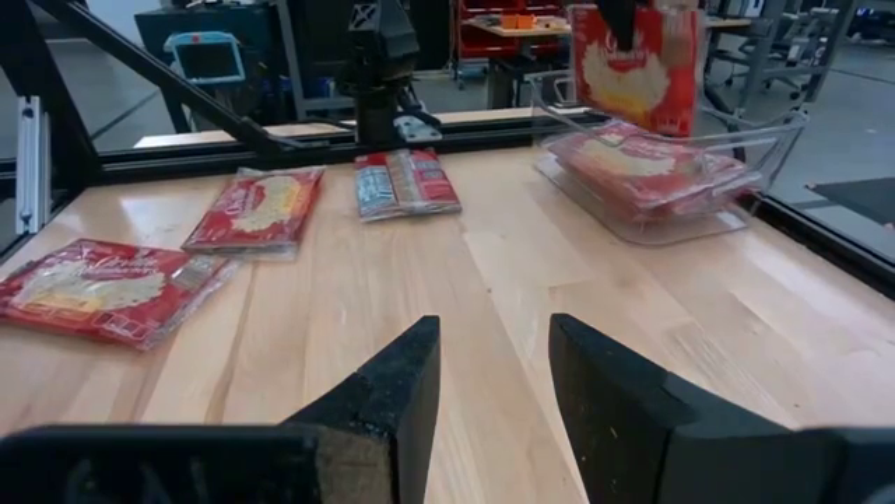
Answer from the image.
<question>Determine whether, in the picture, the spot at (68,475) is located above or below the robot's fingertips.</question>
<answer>below</answer>
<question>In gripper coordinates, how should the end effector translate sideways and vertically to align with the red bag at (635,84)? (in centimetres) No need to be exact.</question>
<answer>right: 15 / up: 6</answer>
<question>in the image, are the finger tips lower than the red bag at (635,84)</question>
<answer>yes</answer>
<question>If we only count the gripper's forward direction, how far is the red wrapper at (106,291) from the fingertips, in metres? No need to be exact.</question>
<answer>0.21</answer>
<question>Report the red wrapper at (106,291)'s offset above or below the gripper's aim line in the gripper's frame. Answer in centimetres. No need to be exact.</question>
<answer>down: 9</answer>
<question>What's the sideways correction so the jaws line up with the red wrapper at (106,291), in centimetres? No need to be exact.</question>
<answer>left: 27</answer>
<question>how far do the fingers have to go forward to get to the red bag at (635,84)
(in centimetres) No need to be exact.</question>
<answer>33</answer>
